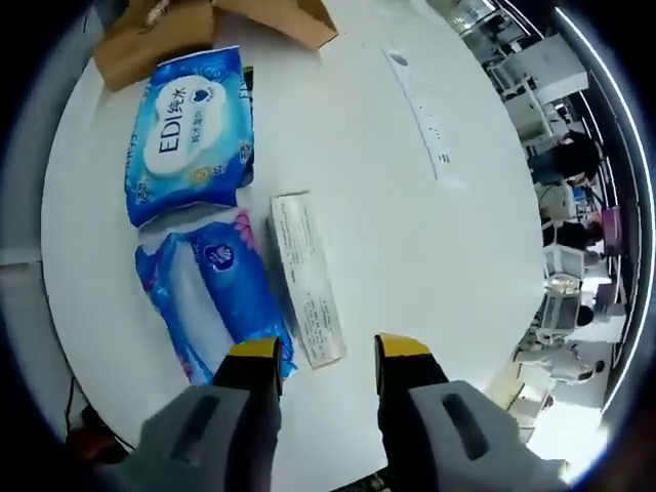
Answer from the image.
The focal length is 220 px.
**Is more or less of the blue wipes pack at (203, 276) found on the photo's left half than on its right half?**
more

**To tow the blue wipes pack closer to the centre of the photo, which side of it should the rope be tied to, left or right?**
right

